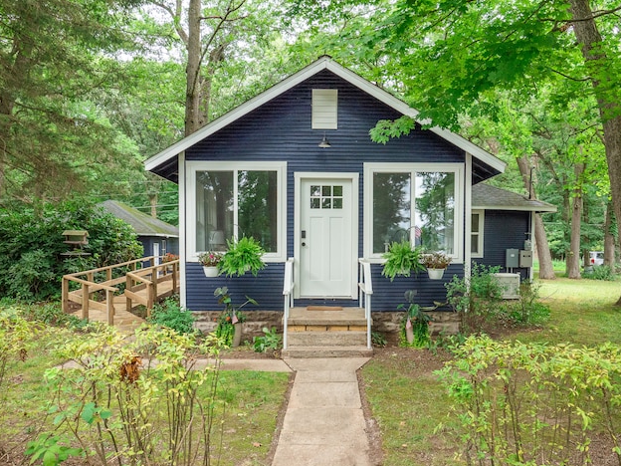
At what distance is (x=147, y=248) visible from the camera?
60.0ft

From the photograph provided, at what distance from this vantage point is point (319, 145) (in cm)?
724

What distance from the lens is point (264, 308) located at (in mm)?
7330

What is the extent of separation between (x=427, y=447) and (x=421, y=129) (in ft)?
17.3

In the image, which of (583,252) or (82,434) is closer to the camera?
(82,434)

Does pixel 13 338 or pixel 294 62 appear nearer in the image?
pixel 13 338

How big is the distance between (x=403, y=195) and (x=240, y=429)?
4882 millimetres

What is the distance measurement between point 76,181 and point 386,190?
21.7ft

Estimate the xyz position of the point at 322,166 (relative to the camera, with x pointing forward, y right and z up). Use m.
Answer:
(7.37, 0.21, 1.13)

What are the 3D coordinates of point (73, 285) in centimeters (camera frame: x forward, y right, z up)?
(1104, -609, -134)

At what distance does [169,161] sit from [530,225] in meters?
12.6

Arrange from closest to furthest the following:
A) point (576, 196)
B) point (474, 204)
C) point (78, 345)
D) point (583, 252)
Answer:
1. point (78, 345)
2. point (474, 204)
3. point (576, 196)
4. point (583, 252)

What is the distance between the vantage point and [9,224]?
412 inches

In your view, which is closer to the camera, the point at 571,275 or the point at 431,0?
the point at 431,0

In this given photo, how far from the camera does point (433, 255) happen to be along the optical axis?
7.12 m

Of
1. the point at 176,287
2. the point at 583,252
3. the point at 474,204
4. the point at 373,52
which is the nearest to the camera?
the point at 373,52

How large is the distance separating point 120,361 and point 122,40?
9018mm

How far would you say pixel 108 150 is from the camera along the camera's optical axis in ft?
33.3

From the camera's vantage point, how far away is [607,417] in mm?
2316

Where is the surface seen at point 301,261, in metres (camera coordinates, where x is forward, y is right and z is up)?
(7.48, -0.16, -0.49)

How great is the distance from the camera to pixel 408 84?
26.8 ft

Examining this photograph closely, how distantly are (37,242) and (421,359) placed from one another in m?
9.31

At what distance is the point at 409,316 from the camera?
22.7ft
